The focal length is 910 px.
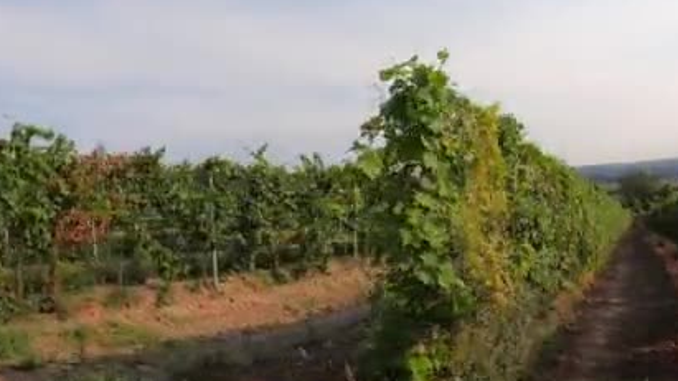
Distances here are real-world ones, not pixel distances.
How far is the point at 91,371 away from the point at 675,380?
6.69 meters

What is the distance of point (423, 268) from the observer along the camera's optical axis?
27.0ft

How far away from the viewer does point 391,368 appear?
834cm

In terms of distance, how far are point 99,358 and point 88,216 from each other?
386 cm

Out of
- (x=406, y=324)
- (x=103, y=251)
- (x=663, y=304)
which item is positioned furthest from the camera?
(x=663, y=304)

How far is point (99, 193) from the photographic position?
14280 millimetres

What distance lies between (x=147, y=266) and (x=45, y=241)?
2.99 metres

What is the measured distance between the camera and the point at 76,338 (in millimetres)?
11390

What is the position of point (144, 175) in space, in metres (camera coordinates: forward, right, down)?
(17.05, -3.70, -0.28)

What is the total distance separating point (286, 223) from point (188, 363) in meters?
9.13

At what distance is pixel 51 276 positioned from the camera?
1308cm

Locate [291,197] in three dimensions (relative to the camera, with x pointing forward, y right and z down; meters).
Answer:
(19.54, -1.03, 0.14)

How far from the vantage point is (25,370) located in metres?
9.27

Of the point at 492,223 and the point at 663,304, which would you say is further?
the point at 663,304

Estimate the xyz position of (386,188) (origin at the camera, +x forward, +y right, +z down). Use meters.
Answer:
(8.55, 0.45, -0.01)

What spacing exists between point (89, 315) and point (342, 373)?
4.86m

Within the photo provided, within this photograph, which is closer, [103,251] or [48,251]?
[48,251]

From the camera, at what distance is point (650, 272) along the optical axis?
29.0 m

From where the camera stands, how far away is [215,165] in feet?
59.2

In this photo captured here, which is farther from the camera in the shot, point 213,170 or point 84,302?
point 213,170

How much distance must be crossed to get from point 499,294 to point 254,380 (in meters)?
2.78

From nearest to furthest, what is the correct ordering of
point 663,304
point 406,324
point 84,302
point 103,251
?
point 406,324, point 84,302, point 103,251, point 663,304

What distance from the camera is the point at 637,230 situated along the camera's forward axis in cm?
7004
